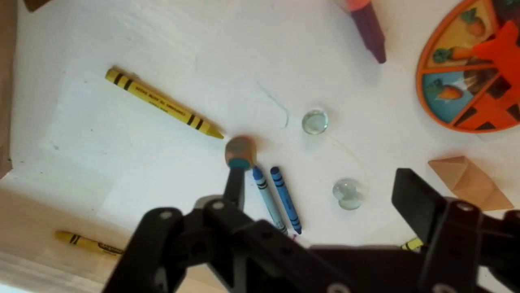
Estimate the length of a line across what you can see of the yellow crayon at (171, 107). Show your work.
Physical size: about 8.5 cm
Edges: (107, 72), (223, 136)
Size in pixels = sqrt((223 - 107)^2 + (136 - 72)^2) = 132 px
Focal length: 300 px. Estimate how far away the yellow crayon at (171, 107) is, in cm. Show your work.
Distance = focal length * physical size / size in pixels = 300 * 8.5 / 132 = 19.3 cm
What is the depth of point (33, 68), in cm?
19.7
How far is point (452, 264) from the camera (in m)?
0.079
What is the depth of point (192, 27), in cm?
17.3
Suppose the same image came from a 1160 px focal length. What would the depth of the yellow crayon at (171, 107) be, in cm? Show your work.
Distance = focal length * physical size / size in pixels = 1160 * 8.5 / 132 = 74.7 cm
